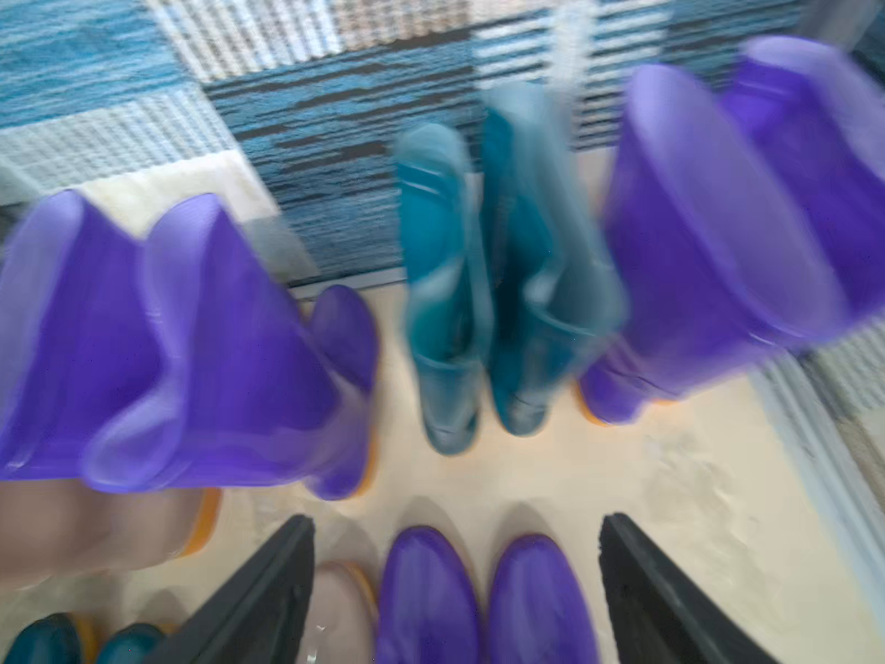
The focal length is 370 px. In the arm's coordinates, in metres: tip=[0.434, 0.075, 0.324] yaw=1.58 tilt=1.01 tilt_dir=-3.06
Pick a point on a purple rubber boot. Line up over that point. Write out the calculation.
Purple rubber boot: pixel (428, 630)
Spot straight below the gripper: (498, 564)
Gap right in the image ≈ -0.059 m
Gap up in the image ≈ -0.044 m
Image right, in the arm's axes = (cos(yaw), sin(yaw)) = (cos(1.58), sin(1.58)) = (-0.009, 1.000)
Image up, in the arm's axes = (-sin(yaw), cos(yaw)) = (-1.000, -0.009)
Move = gap right · image right + gap up · image up = -0.059 · (-0.009, 1.000) + (-0.044) · (-1.000, -0.009) = (0.045, -0.059) m
New position = tip + move = (0.434, 0.075) + (0.045, -0.059) = (0.479, 0.016) m
Length of the move = √(0.045² + (-0.059)²) = 0.074 m
Lined up to begin with (within 0.02 m)? 0.074 ≥ 0.02, so no
